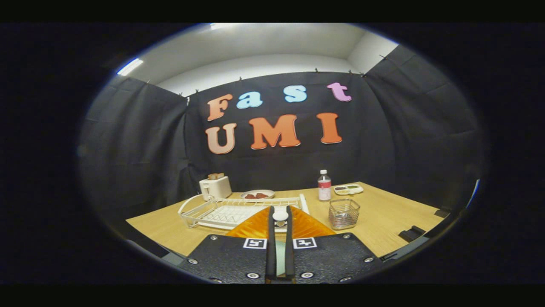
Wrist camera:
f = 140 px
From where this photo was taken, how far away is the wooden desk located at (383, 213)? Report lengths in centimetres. 32.8
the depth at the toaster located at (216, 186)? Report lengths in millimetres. 699
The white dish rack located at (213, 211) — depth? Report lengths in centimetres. 55.6
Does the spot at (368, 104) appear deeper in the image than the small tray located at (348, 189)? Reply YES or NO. YES
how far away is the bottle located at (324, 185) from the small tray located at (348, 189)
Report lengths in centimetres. 21.2
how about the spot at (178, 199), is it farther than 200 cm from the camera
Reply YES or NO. NO
